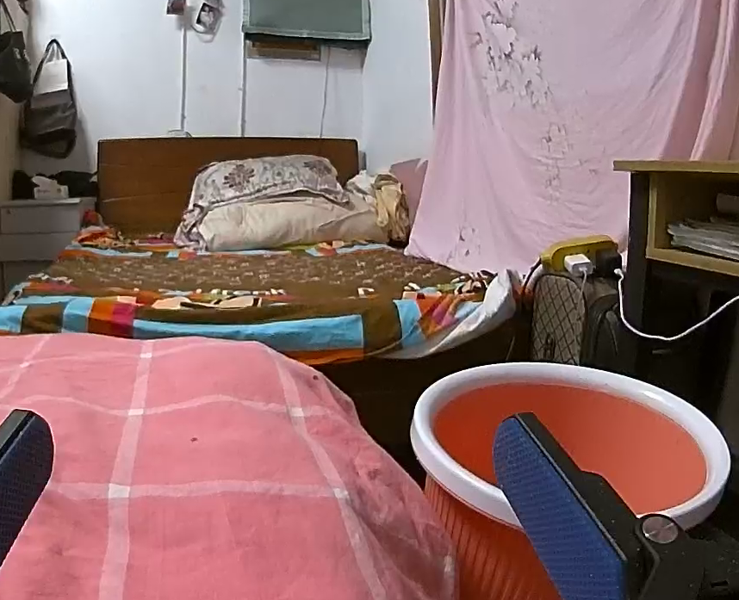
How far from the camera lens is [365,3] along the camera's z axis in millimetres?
2751

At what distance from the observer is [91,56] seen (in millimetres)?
2376

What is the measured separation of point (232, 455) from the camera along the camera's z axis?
0.26 m

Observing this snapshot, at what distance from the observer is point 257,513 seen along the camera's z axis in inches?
8.44

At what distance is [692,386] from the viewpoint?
3.060 feet

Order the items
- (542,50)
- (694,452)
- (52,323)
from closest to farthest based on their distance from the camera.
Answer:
(694,452), (52,323), (542,50)

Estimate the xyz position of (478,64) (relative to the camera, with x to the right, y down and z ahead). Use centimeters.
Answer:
(43.1, -84.9, 179.6)

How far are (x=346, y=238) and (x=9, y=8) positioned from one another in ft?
6.38

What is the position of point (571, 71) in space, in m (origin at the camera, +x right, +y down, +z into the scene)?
(0.607, -0.628, 1.347)

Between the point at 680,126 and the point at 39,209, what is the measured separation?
2444 mm

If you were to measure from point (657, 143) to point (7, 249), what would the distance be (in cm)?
251.2

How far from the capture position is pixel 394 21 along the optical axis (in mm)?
2451

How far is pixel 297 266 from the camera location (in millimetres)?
1795

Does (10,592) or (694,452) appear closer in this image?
(10,592)

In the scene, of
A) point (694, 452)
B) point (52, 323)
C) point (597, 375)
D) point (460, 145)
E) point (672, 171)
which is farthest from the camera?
point (460, 145)

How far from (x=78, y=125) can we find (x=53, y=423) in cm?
275.9

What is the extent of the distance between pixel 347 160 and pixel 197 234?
106.3 centimetres

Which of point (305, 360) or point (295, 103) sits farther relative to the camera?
point (295, 103)

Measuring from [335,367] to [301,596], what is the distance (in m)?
0.75

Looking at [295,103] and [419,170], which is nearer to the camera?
[419,170]

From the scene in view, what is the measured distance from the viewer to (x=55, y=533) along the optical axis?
17.4cm

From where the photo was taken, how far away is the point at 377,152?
9.184 feet

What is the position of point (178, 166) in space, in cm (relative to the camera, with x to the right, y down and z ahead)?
(-98.4, -69.8, 258.0)
